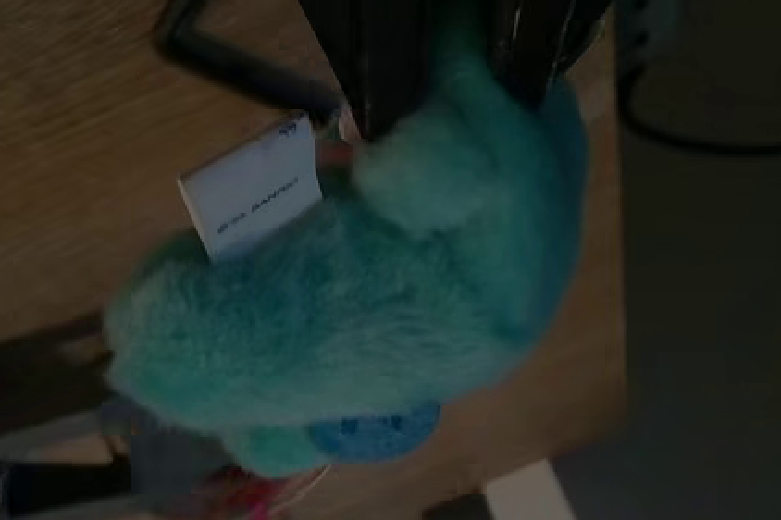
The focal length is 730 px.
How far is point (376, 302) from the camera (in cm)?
9.0
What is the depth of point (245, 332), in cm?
9.4
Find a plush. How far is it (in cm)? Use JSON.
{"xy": [391, 302], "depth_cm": 9.0}
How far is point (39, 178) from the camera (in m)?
0.236
